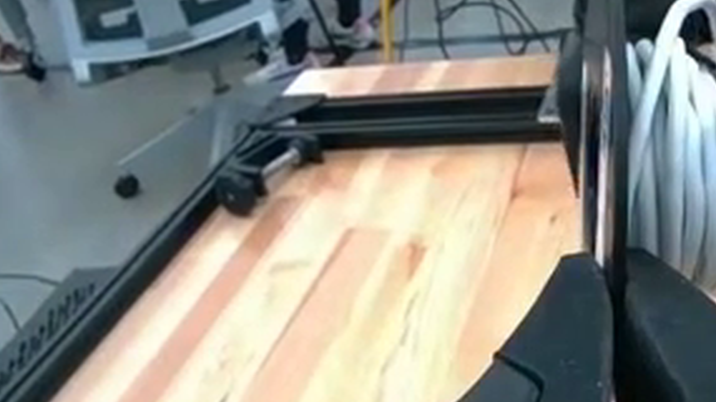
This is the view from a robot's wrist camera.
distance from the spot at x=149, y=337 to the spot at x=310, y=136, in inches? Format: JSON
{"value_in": 10.1}
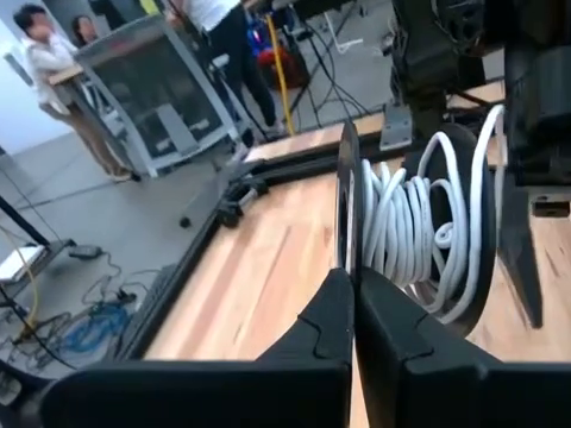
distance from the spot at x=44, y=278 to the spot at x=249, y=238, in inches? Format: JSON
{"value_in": 106.9}
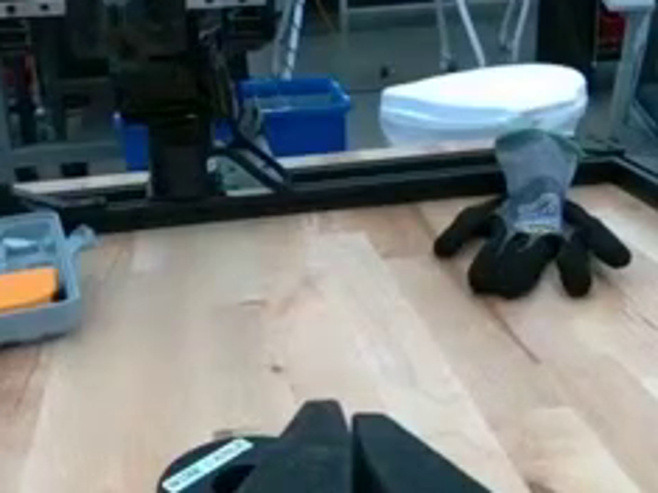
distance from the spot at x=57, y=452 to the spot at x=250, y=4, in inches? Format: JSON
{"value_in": 13.5}
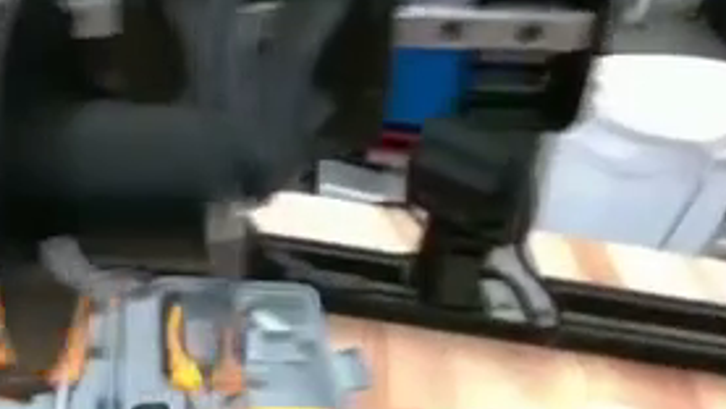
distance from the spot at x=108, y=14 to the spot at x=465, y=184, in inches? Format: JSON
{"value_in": 16.1}
